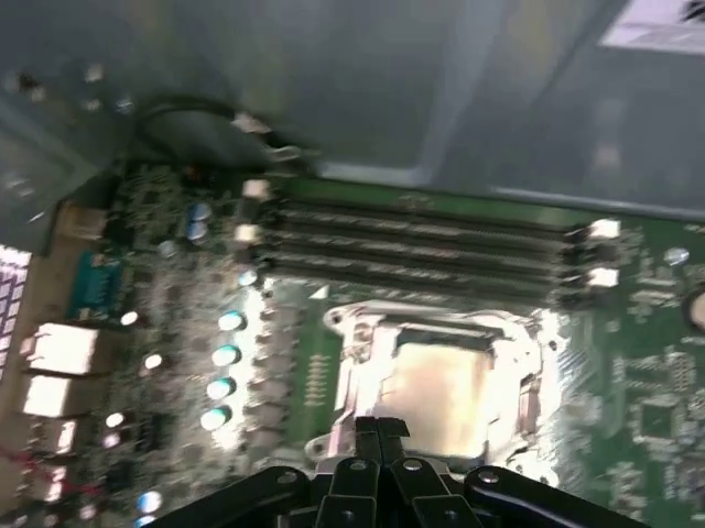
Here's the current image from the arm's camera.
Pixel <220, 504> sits 9.6 centimetres from the camera.
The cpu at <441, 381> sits 18.2 centimetres from the camera.
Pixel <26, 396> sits 16.6 centimetres from the camera.
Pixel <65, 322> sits 17.8 centimetres from the camera.
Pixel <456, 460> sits 17.7 centimetres from the camera.
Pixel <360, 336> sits 19.0 centimetres from the camera.
